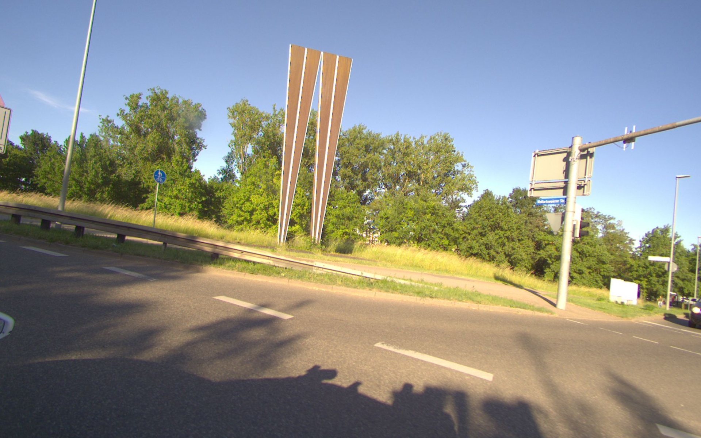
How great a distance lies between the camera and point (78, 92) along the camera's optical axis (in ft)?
38.8

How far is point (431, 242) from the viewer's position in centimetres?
5579

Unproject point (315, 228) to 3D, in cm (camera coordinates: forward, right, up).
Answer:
(2142, -217, 1)

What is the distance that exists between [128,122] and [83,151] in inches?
772

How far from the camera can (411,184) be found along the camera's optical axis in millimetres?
73378

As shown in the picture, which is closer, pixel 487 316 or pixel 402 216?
pixel 487 316

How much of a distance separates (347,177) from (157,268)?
69483mm

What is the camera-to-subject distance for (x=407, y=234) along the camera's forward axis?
55278mm

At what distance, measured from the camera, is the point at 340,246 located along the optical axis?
2833 cm

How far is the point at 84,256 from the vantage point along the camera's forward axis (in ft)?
28.0

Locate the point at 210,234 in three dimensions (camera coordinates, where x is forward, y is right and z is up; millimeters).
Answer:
(21468, -8443, -295)

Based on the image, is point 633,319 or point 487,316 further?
point 633,319

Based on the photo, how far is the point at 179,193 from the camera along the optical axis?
51788mm

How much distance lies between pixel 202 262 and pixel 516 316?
7793 millimetres

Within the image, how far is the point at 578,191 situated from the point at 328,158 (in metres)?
13.7

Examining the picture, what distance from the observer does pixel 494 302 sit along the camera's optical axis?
31.8ft

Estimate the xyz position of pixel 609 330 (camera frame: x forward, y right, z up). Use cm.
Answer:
(921, 659, -250)

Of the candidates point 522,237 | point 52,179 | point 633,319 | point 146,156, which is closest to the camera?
point 633,319

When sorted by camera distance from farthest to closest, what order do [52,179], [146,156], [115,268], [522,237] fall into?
[146,156] > [522,237] > [52,179] > [115,268]

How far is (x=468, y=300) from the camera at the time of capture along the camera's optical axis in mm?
9113

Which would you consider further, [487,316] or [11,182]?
[11,182]

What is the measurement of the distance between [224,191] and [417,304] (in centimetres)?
5757

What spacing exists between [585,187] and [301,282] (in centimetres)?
991
